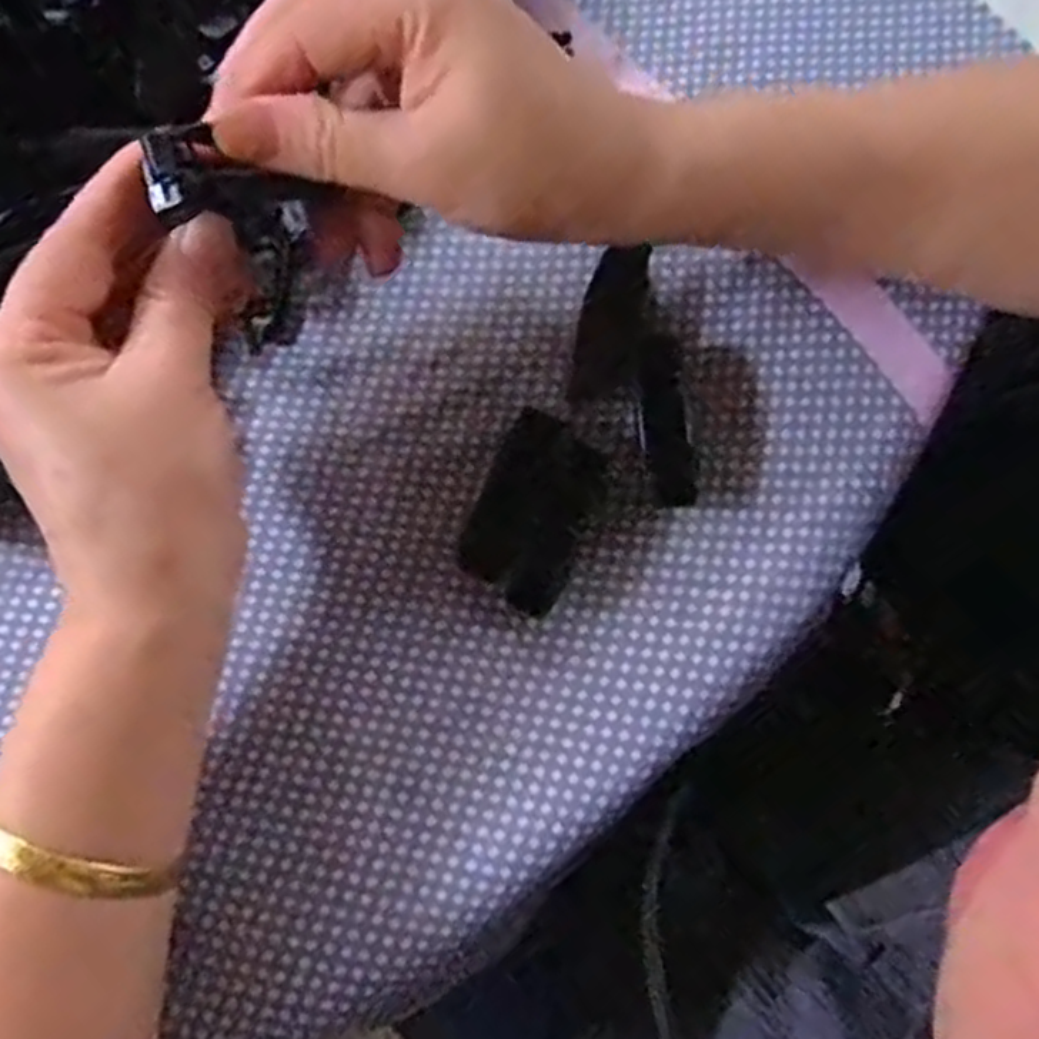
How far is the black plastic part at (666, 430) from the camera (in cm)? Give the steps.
Edge pixels: (648, 335), (678, 507)
True span: about 5.7 cm
Apparent span = sqrt((678 - 648)^2 + (507 - 335)^2) = 175 px
Focal length: about 940 px
Depth = focal length * true span / apparent span = 940 * 5.7 / 175 = 30.6 cm
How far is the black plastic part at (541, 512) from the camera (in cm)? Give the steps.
Edge pixels: (570, 425), (495, 586)
True span: about 5.7 cm
Apparent span = sqrt((570 - 495)^2 + (586 - 425)^2) = 178 px
Depth = focal length * true span / apparent span = 940 * 5.7 / 178 = 30.1 cm
